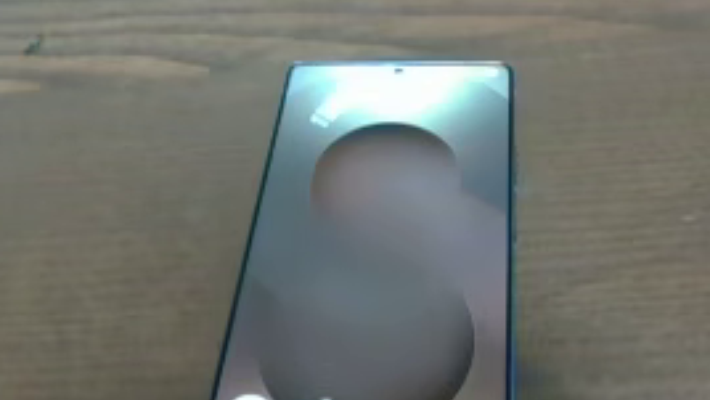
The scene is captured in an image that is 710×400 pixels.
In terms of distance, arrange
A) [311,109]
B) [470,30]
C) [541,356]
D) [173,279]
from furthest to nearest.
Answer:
[470,30]
[311,109]
[173,279]
[541,356]

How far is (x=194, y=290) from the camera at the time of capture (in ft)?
0.82

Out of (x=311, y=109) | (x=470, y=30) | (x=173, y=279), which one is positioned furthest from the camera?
(x=470, y=30)

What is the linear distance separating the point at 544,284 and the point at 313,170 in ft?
0.25

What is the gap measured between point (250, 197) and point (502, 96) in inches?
3.37

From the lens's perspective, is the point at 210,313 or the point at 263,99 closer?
the point at 210,313

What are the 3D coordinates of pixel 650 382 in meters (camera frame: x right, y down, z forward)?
(0.077, 0.048, 0.222)

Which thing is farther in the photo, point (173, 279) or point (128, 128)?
point (128, 128)

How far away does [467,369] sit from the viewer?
8.58 inches

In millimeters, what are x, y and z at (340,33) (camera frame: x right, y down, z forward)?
(-5, -61, 316)

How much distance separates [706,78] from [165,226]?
0.608 feet

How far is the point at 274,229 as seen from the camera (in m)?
0.25

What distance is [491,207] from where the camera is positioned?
0.817ft

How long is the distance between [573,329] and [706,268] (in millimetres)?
44

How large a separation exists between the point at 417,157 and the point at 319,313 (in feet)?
0.20

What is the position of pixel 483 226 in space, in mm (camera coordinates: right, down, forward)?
(37, 8, 245)

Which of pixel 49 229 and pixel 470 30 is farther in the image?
pixel 470 30

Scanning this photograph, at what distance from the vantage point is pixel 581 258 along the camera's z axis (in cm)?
24.7

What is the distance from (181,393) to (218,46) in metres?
0.14

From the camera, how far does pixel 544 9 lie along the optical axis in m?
0.32

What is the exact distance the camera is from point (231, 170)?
27.9 centimetres

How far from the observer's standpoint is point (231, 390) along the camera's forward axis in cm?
22.1

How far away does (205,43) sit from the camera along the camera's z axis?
1.042 ft
